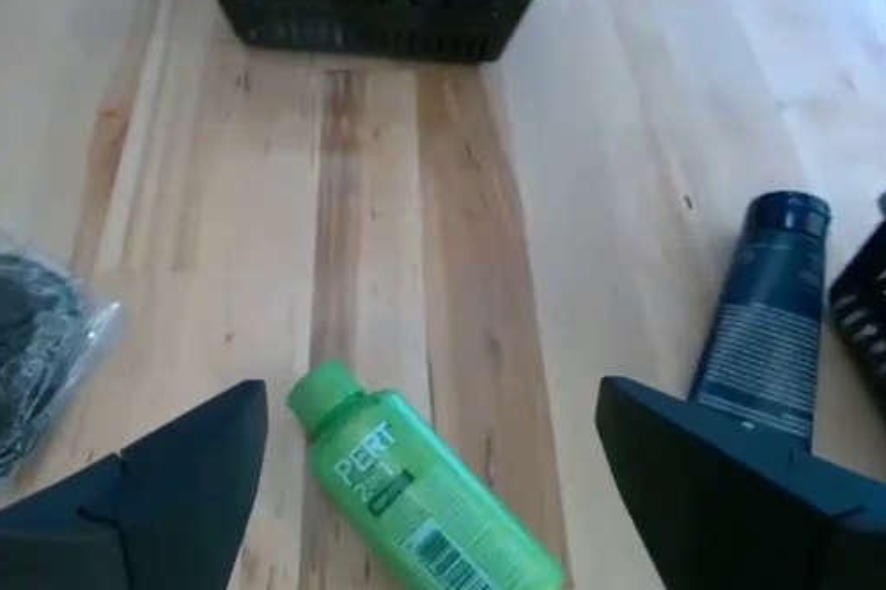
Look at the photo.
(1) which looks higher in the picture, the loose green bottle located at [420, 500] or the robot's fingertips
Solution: The robot's fingertips
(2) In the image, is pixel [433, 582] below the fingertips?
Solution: Yep
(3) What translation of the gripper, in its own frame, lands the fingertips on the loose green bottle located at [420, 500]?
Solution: Left 0.1 cm, down 5.7 cm, forward 3.9 cm
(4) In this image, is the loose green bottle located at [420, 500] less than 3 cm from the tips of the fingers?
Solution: Nope
